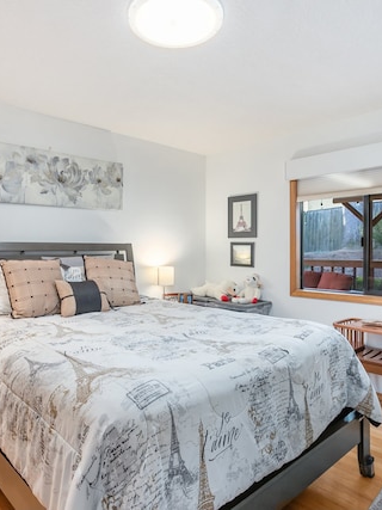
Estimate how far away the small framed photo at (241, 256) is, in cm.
430.1
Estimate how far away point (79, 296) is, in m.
2.693
